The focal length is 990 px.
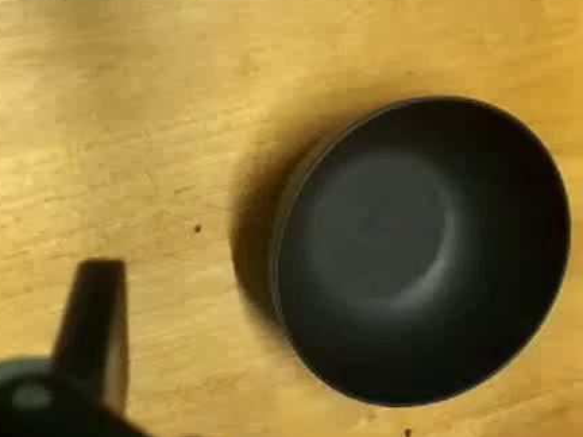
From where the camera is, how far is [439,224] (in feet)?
1.896

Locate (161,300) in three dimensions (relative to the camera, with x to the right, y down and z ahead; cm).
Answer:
(-7.2, 4.5, 53.9)

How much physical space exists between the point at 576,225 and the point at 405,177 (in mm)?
120

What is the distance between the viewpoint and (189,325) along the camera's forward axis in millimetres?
546

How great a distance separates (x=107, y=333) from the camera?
130mm

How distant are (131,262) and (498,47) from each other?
23.9 cm

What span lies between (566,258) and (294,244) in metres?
0.148

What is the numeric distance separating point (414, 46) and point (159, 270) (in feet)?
0.615

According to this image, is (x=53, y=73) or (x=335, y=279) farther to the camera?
(x=335, y=279)

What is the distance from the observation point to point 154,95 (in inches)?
20.34

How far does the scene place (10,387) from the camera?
11.1 centimetres

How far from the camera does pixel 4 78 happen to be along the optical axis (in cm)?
49.2

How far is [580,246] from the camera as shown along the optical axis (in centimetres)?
61.0

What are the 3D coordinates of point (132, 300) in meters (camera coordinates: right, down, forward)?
(-0.086, 0.044, 0.531)

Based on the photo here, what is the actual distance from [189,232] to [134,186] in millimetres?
40

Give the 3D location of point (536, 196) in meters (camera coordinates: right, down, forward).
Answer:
(0.131, -0.012, 0.546)

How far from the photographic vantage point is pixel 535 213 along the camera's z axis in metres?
0.552

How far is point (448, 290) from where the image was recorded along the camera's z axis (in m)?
0.587
